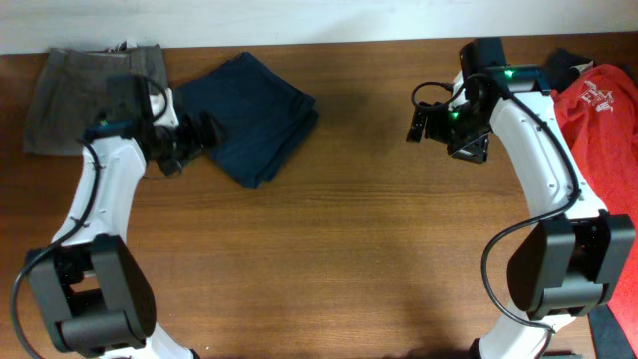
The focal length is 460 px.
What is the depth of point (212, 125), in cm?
77.6
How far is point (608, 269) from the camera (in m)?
0.469
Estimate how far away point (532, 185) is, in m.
0.515
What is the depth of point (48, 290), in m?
0.448
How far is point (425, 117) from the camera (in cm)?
76.4
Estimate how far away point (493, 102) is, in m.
0.580
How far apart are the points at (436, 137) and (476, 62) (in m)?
0.131
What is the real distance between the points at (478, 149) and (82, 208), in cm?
58.7
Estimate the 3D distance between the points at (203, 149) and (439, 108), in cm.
39.9
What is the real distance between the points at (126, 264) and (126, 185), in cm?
12.8
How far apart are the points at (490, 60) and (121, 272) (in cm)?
54.9
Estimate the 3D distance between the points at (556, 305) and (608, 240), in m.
0.087
